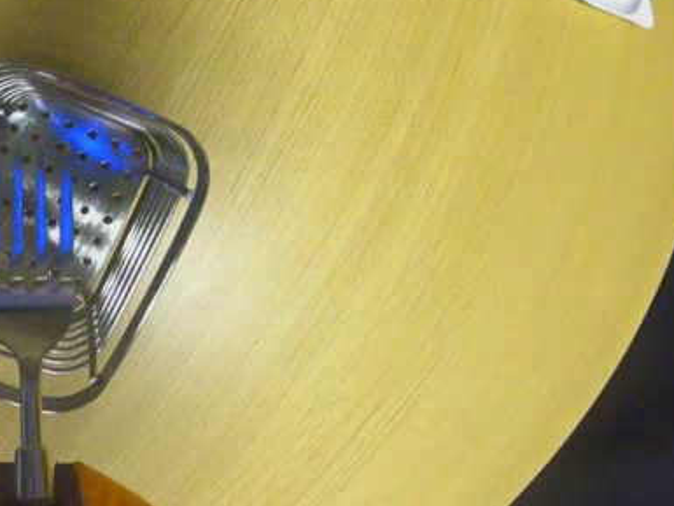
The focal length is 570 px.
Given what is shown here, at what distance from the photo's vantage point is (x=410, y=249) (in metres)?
0.33

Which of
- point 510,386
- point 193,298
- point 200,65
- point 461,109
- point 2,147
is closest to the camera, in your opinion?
point 2,147

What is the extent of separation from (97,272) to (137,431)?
0.11m

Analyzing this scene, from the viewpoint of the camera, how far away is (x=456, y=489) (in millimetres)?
411

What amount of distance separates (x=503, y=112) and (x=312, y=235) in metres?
0.15

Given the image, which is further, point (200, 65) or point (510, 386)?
point (510, 386)

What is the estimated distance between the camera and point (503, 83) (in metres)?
0.33

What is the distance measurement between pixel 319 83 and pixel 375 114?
36 millimetres

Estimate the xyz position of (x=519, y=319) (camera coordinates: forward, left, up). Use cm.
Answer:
(38.2, -13.2, -4.9)

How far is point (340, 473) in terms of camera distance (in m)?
0.35

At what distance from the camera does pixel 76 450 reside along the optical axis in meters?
0.27

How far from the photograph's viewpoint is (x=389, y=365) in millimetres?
341

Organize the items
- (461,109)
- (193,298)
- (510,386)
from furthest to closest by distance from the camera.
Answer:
(510,386), (461,109), (193,298)

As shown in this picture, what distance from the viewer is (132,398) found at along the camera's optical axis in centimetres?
27.6

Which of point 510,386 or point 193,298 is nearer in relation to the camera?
point 193,298

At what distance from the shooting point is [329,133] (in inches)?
11.31

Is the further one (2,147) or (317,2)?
(317,2)

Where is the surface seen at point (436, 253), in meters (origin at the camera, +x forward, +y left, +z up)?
(0.335, -0.060, 0.000)

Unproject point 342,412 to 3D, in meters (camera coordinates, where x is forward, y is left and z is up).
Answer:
(0.336, -0.010, -0.106)

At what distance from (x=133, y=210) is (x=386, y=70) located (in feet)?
0.52

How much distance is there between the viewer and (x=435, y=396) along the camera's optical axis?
1.202 ft

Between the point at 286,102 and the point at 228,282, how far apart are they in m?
0.10

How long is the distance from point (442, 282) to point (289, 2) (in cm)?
19.2
